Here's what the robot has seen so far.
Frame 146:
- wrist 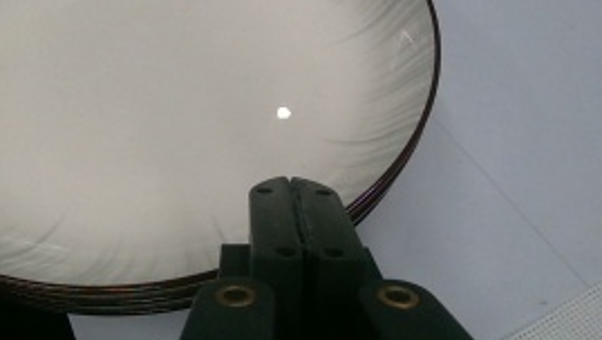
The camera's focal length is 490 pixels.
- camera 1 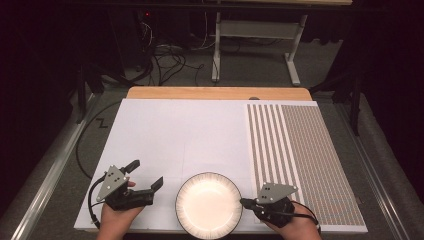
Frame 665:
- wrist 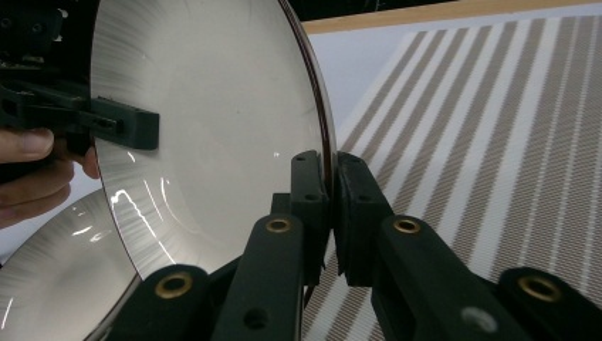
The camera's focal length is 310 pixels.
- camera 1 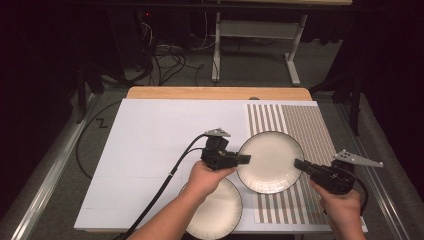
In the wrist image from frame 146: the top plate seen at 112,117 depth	18 cm
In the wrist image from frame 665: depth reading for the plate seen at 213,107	17 cm
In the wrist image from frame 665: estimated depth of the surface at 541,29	29 cm
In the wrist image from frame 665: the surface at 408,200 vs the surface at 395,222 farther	the surface at 408,200
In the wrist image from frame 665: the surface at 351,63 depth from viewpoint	38 cm
